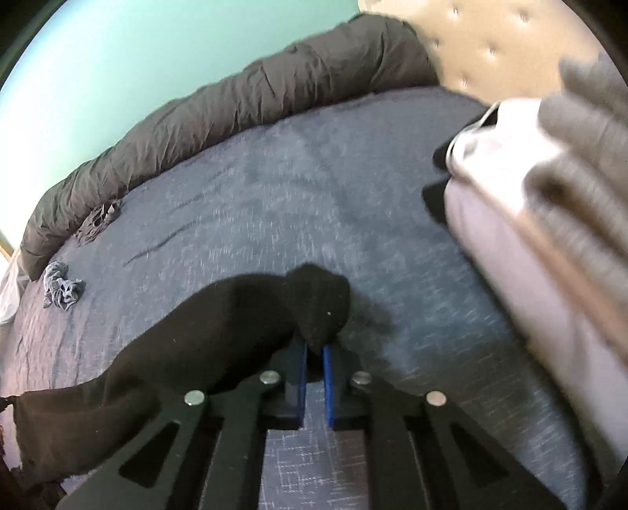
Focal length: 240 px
The camera's distance to the point at (288, 447) comes out to 4.9 in.
Comparing how far the point at (406, 225) and the point at (343, 210) are from the camera, the nearer is the point at (406, 225).
The point at (370, 319) sits 6.6 in from the camera.
The estimated depth of the point at (273, 259) from the camera is 9.1 in.
Of the pair the point at (444, 268) and the point at (243, 241), the one farther out is the point at (243, 241).
